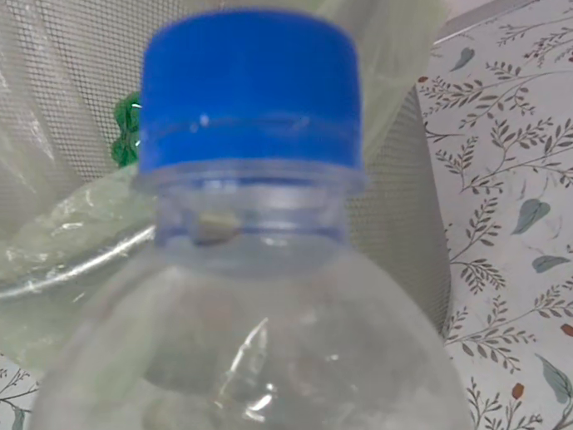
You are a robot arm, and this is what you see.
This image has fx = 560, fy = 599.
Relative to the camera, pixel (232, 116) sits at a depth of 7.1 centimeters.
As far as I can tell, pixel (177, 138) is 7.2 centimeters from the camera.
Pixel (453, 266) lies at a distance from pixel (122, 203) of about 31.8 centimeters.
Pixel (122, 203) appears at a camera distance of 16.3 centimeters.
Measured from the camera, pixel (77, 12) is 34.4 centimeters away.
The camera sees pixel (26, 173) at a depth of 32.1 centimeters.
